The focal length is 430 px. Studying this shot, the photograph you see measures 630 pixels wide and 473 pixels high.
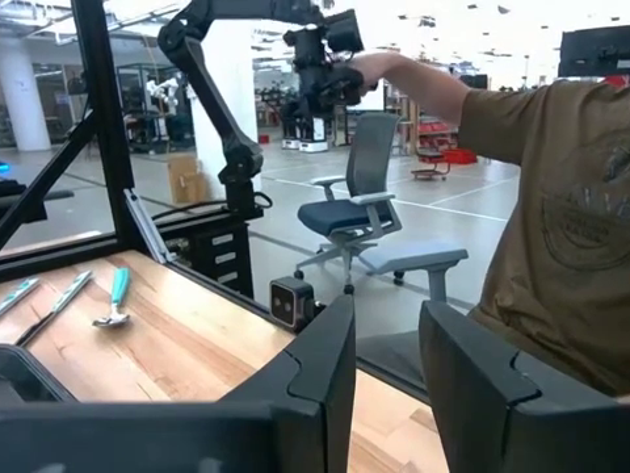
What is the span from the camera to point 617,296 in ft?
1.558

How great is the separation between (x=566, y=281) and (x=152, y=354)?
0.505 meters

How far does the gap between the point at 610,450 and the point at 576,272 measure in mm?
572

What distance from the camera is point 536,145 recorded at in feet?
1.905

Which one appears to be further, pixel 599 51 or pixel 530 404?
pixel 599 51

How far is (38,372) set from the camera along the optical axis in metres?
0.391

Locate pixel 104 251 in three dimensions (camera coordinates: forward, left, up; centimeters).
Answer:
(73.0, 34.7, -2.5)

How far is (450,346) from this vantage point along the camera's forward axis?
0.080m

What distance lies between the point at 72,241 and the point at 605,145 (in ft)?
2.700

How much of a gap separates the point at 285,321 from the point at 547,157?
420 mm

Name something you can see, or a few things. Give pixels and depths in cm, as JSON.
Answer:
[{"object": "olive shirt", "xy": [582, 209], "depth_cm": 51.4}]

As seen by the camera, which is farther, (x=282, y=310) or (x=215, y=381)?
(x=282, y=310)

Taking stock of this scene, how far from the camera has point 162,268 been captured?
2.185 ft

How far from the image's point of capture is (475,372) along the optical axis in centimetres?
6.8

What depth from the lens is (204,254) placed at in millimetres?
845

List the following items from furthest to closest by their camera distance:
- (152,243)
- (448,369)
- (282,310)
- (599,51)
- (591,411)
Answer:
(599,51), (152,243), (282,310), (448,369), (591,411)

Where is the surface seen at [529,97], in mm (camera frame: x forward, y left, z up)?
(603, -317, 205)

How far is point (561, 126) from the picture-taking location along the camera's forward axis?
56.0 centimetres
